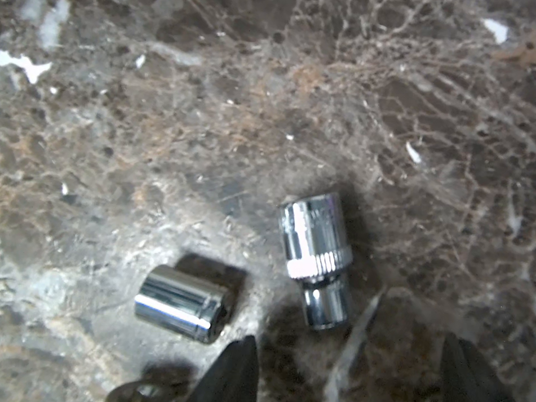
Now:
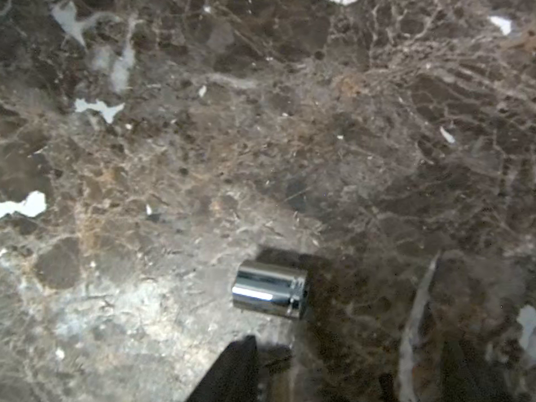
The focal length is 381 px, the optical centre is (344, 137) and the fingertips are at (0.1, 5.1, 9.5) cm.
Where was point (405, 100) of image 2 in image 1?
[370, 105]
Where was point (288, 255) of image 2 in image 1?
[213, 265]
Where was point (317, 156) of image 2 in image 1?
[261, 156]
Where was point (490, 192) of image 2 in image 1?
[453, 227]
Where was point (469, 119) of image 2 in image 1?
[442, 138]
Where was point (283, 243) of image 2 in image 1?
[209, 250]
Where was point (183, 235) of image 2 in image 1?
[99, 224]
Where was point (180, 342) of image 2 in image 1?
[81, 343]
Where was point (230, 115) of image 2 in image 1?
[167, 94]
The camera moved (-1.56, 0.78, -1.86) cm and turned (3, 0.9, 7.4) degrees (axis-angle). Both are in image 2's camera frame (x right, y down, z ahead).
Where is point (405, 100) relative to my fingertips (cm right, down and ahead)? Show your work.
In image 1: (370, 105)
Lens distortion: small
Corrected for the turn = (370, 105) rotated by (-3, -0.9, -7.4) degrees = (361, 122)
Shift in x = 361 − 405 = -44 px
Pixels from centre = 361 − 344 = 17 px
Depth = (focal length × move right − pixels from centre × move ahead) / shift = (381 × (-1.56) − 17 × (-1.86)) / (-44) = (-594.36 − (-31.62)) / (-44) = -562.74 / (-44) = 12.8 cm
Right of the camera ≈ 2.1 cm
Down from the camera ≈ -1.1 cm
From the fingertips = (right, down, depth) − fingertips = (2.1, -1.1, 12.8) − (0.1, 5.1, 9.5) = (2.0, -6.2, 3.3) cm
Would the fingertips close on that exact spot? no
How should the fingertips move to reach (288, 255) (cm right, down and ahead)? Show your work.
In image 1: (213, 265)
Lens distortion: small
Corrected for the turn = (213, 265) rotated by (-3, -0.9, -7.4) degrees = (223, 305)
Shift in x = 223 − 288 = -65 px
Pixels from centre = 223 − 344 = -121 px
Depth = (focal length × move right − pixels from centre × move ahead) / shift = (381 × (-1.56) − (-121) × (-1.86)) / (-65) = (-594.36 − 225.06) / (-65) = -819.42 / (-65) = 12.6 cm
Right of the camera ≈ -1.8 cm
Down from the camera ≈ 3.7 cm
From the fingertips = (right, down, depth) − fingertips = (-1.8, 3.7, 12.6) − (0.1, 5.1, 9.5) = (-1.9, -1.4, 3.1) cm
Would the fingertips close on that exact spot? no
